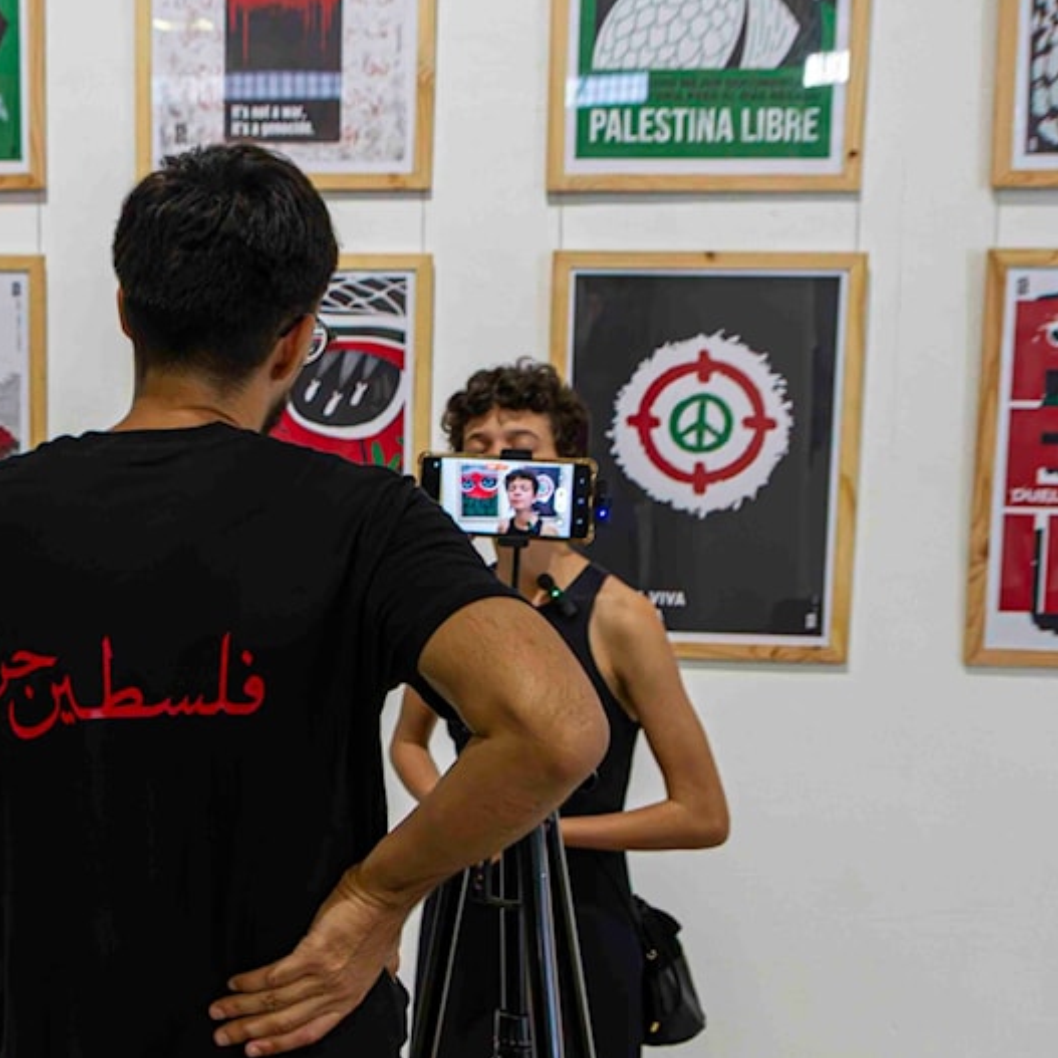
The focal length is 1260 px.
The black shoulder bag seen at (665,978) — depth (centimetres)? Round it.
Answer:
~167 cm
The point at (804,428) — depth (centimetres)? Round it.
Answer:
~204 cm
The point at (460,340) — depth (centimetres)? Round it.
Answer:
~207 cm
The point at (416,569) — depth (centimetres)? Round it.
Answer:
~114 cm
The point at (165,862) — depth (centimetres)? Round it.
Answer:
~119 cm
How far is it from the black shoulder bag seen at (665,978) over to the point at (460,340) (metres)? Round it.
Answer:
~0.97 m
